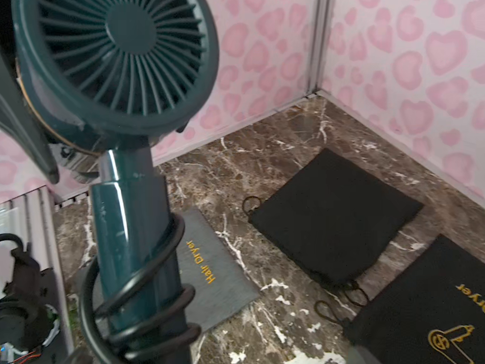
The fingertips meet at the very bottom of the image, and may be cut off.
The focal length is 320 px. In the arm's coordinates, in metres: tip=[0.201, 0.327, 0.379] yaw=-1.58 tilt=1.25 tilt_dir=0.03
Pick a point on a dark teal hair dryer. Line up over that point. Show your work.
Dark teal hair dryer: pixel (110, 40)
Where the gripper would land: below the image
Error right in the image: about -0.028 m
Error up in the image: about 0.071 m
Image right, in the arm's axes = (cos(yaw), sin(yaw)) = (cos(-1.58), sin(-1.58)) = (-0.009, -1.000)
Image up, in the arm's axes = (-sin(yaw), cos(yaw)) = (1.000, -0.009)
Move = error right * image right + error up * image up = -0.028 * (-0.009, -1.000) + 0.071 * (1.000, -0.009) = (0.071, 0.027) m
New position = tip + move = (0.201, 0.327) + (0.071, 0.027) = (0.272, 0.354) m
Length of the move = sqrt(0.071^2 + 0.027^2) = 0.076 m
Lined up already (within 0.02 m)? 0.076 >= 0.02, so no
